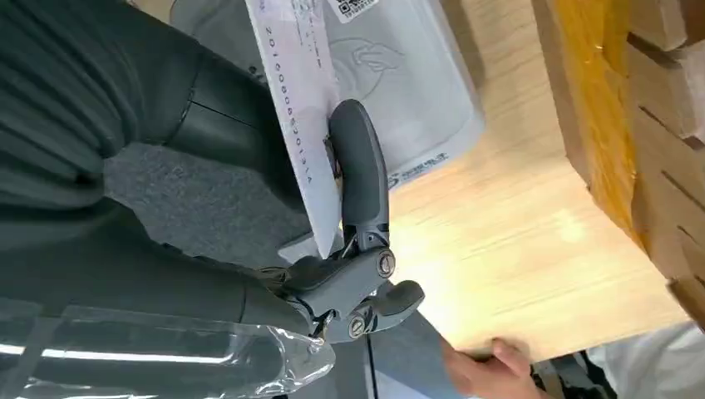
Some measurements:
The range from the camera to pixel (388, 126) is 0.163 meters.
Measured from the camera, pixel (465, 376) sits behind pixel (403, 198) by 0.218 meters.
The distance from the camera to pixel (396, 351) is 2.542 meters.
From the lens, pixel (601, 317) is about 0.434 meters away.
